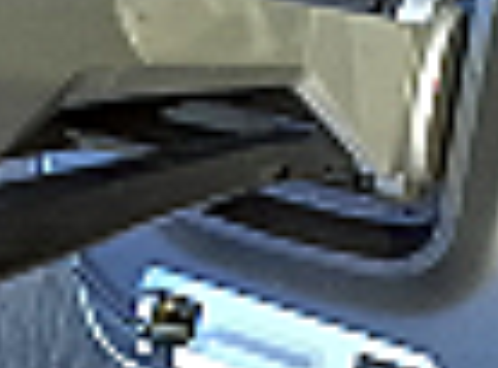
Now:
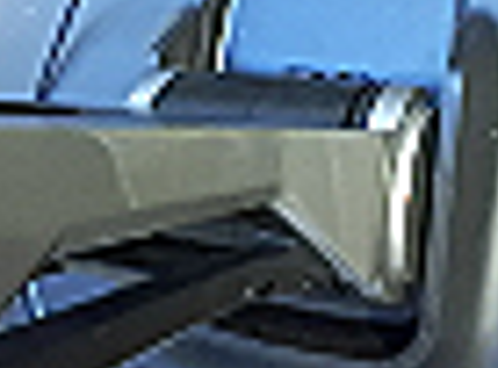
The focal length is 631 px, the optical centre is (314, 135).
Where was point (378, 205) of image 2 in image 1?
[403, 100]
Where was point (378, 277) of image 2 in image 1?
[400, 172]
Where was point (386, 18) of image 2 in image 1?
out of view
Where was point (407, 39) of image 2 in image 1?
out of view
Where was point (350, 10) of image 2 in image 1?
out of view
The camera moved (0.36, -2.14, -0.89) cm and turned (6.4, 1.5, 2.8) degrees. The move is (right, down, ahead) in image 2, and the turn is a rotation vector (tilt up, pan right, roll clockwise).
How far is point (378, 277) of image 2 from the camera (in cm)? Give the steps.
Match in image 1: (400, 172)
Lens distortion: small
With the camera's turn undone = (400, 172) rotated by (-6.4, -1.5, -2.8) degrees = (388, 239)
Shift in y = 239 - 277 = -38 px
Pixels from centre = 239 - 135 = 104 px
Depth = (focal length * move down - pixels from centre * move ahead) / shift = (631 * (-2.14) - 104 * (-0.89)) / (-38) = (-1350.34 - (-92.56)) / (-38) = -1257.78 / (-38) = 33.1 cm
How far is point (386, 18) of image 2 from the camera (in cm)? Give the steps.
Match in image 1: out of view, so can't triangulate
Depth by eye ~ 44.7 cm
